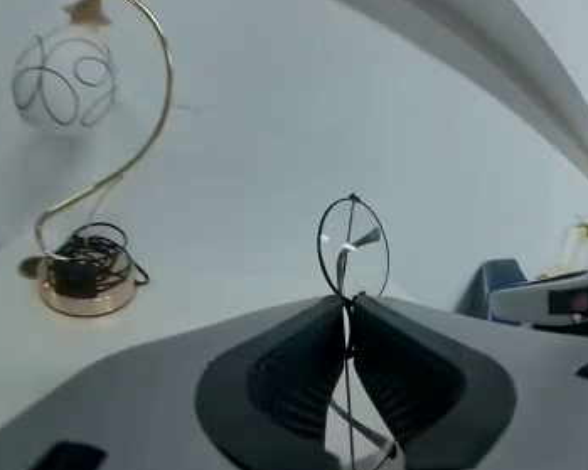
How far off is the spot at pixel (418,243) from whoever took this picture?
It's about 61.2 centimeters away.
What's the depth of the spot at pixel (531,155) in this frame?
Estimated at 63.8 centimeters.
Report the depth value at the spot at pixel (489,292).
Roughly 70.2 centimeters.
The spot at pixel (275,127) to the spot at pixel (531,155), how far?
Approximately 91.9 centimeters.
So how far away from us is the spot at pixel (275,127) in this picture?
Approximately 42.6 centimeters.
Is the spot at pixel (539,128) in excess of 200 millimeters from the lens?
Yes
